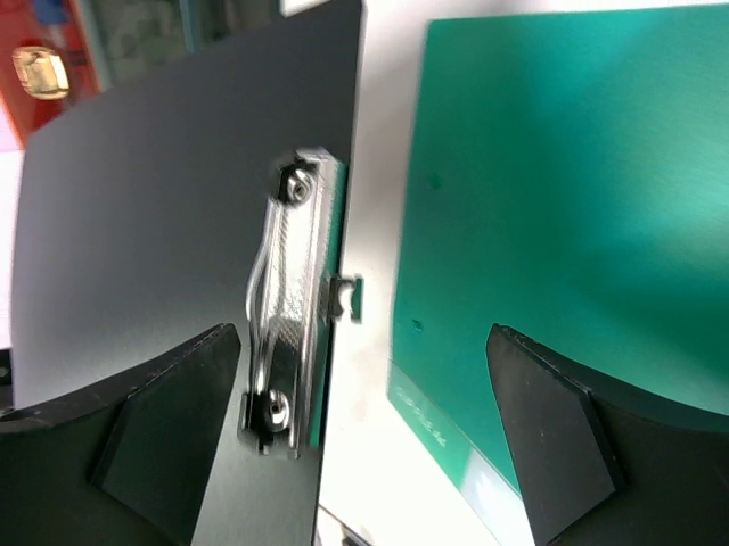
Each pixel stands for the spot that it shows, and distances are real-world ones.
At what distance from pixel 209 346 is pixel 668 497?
104 millimetres

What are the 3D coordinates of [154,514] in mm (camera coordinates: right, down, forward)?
(-43, 50, 92)

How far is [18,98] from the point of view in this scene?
0.351 m

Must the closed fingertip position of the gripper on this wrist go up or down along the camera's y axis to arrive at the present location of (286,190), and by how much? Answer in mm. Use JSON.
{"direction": "up", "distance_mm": 47}

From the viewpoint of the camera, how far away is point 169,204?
0.703ft

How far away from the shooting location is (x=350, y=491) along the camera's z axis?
1.757ft

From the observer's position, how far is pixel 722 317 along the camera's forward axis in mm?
122

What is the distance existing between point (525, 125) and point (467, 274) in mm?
75

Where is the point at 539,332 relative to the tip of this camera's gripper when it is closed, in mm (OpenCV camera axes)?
(73, 5, 35)

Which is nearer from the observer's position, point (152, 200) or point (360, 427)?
point (152, 200)

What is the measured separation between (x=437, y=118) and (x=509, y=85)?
49 millimetres

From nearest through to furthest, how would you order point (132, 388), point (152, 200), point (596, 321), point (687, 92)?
point (132, 388)
point (687, 92)
point (596, 321)
point (152, 200)

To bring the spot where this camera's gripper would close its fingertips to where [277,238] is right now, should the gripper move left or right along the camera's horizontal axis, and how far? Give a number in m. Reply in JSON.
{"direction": "left", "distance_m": 0.028}

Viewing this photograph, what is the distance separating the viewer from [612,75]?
0.138 m

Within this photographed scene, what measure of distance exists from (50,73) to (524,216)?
378 mm

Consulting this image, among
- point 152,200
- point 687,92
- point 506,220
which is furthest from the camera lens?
point 152,200

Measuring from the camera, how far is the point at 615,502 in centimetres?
7.1

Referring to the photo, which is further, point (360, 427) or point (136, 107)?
point (360, 427)

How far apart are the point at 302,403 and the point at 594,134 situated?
13.0cm

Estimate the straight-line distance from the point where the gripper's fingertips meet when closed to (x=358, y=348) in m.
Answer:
0.263

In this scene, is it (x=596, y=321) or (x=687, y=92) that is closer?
(x=687, y=92)

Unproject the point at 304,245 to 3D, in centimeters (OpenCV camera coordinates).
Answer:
(-1.8, -0.8, 14.5)

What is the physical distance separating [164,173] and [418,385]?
0.613 feet

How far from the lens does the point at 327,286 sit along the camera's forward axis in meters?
0.145

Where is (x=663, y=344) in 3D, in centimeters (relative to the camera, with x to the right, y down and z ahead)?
(9.4, 2.3, 13.8)

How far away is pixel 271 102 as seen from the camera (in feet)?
0.578

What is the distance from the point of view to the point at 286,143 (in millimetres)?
170
